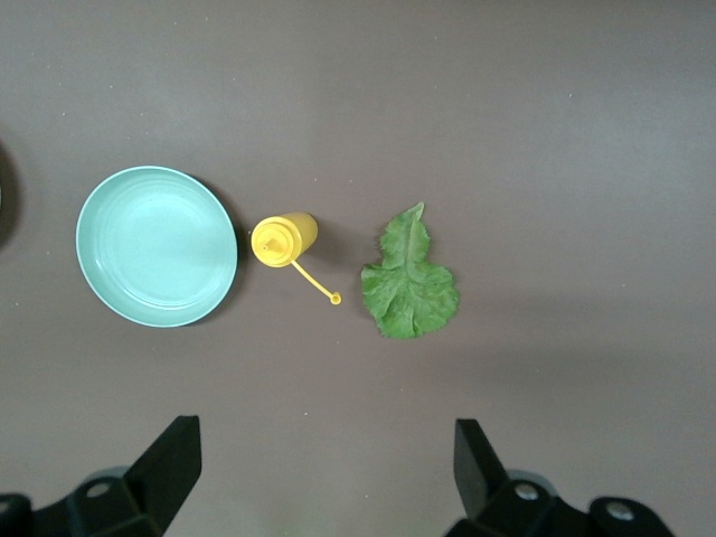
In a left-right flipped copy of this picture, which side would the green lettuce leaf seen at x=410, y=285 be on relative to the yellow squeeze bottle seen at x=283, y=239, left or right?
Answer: left
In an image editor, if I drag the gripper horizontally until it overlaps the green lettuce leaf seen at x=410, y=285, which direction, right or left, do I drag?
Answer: right
